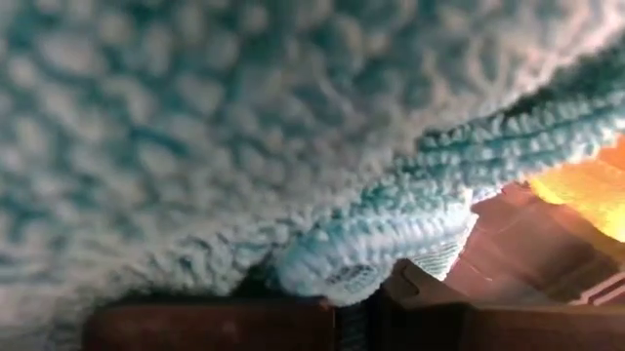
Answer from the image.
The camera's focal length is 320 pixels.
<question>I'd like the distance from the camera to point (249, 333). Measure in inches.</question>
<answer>1.4 inches</answer>
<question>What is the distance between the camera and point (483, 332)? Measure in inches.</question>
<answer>1.4 inches</answer>
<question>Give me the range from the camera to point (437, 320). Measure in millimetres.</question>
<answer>43 millimetres</answer>
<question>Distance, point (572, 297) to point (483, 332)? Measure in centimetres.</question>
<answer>21.1 centimetres</answer>
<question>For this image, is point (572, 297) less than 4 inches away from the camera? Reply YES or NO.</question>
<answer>NO</answer>
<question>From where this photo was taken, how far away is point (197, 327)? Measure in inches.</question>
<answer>1.4 inches</answer>
